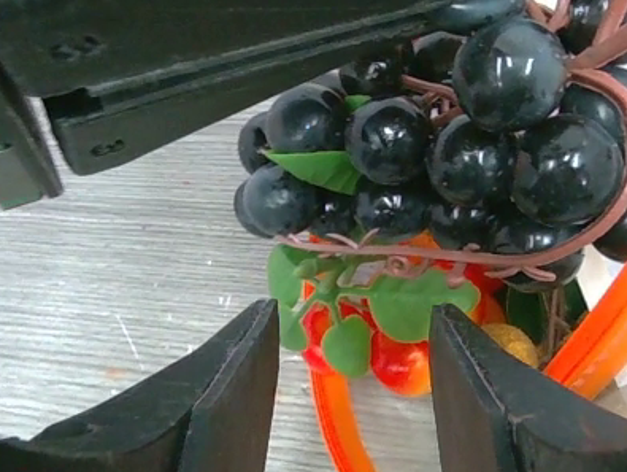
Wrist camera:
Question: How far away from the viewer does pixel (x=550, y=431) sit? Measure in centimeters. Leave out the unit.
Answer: 7.1

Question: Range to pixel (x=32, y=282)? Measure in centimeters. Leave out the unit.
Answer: 26.8

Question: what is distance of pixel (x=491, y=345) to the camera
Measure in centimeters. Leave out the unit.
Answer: 10.9

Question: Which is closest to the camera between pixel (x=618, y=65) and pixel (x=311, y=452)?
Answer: pixel (x=618, y=65)

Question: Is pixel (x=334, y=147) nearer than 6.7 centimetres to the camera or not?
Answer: no

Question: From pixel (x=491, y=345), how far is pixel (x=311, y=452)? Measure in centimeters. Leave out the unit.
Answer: 12.7

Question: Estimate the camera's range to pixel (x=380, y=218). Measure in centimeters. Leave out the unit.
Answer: 12.5

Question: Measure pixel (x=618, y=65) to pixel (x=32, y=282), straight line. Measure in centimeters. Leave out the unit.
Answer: 23.9

